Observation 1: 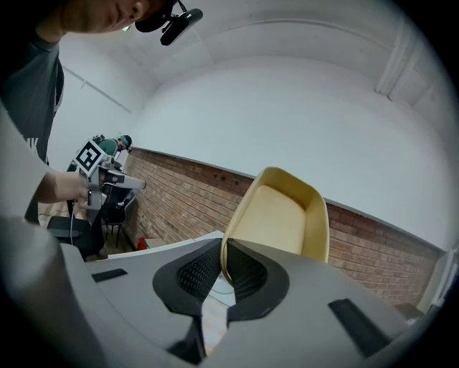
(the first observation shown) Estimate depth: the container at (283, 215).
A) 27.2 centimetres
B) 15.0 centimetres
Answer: B
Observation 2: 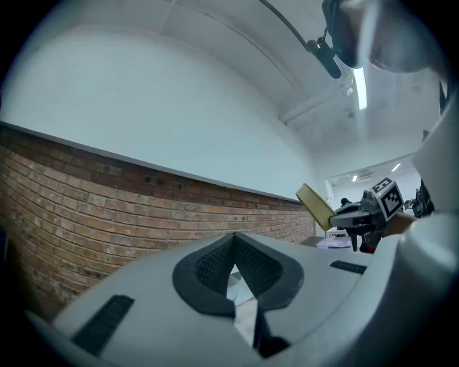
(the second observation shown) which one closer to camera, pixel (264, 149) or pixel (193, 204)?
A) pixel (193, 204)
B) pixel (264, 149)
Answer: A
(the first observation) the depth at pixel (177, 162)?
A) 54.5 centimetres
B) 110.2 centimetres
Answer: B
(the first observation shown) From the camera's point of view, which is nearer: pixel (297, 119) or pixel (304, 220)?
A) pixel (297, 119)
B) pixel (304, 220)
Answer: B
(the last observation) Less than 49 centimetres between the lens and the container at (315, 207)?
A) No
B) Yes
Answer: B
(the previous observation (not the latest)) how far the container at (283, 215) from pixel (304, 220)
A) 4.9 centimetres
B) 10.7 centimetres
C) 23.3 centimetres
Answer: A
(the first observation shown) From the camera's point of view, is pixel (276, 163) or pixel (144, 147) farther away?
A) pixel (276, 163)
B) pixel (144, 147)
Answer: B
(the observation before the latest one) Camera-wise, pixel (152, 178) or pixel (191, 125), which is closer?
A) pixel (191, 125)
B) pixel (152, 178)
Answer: A
